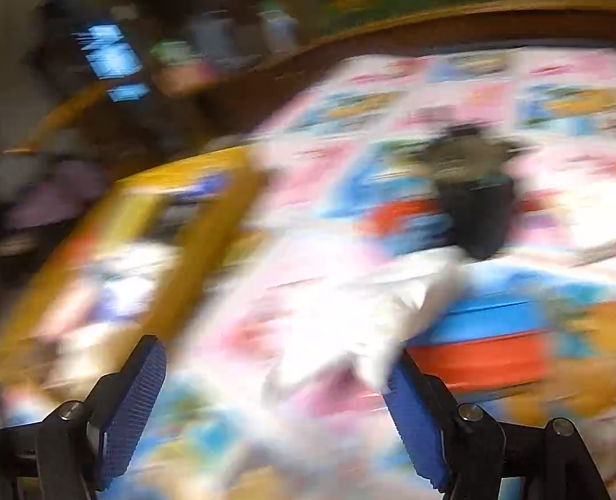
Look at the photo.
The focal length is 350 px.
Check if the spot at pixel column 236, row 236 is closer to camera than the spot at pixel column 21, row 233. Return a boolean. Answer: True
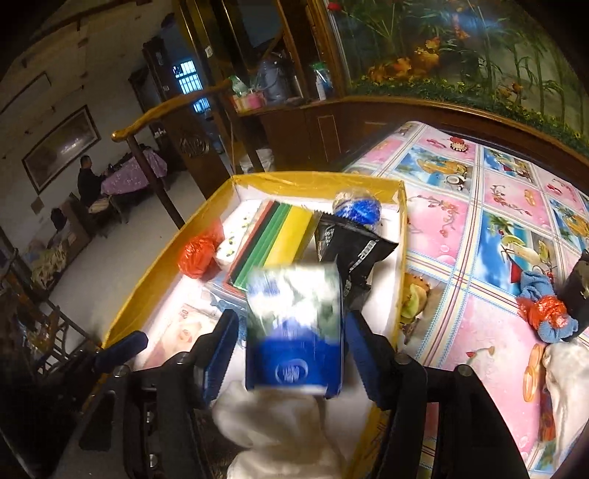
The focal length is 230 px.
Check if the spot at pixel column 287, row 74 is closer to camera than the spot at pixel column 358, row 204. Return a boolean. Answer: False
